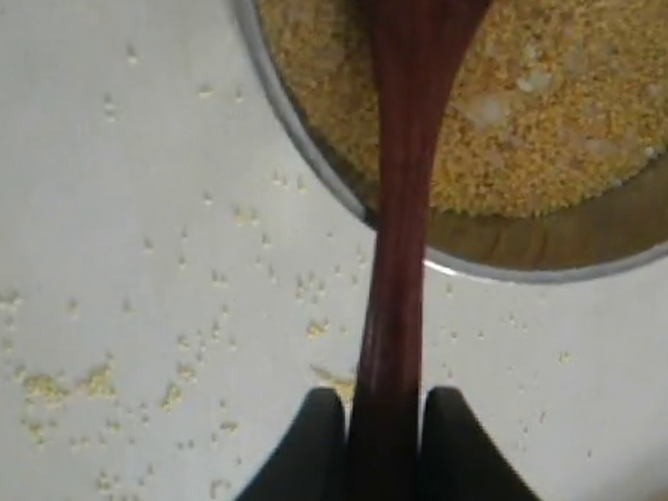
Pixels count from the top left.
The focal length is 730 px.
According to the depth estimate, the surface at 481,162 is 0.147 meters from the camera.
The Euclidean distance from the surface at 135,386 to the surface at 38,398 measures 0.023 meters.
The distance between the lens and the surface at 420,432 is 0.106 meters.
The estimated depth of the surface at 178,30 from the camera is 0.162 meters.
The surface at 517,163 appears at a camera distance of 0.148 meters.
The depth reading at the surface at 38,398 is 0.191 meters.
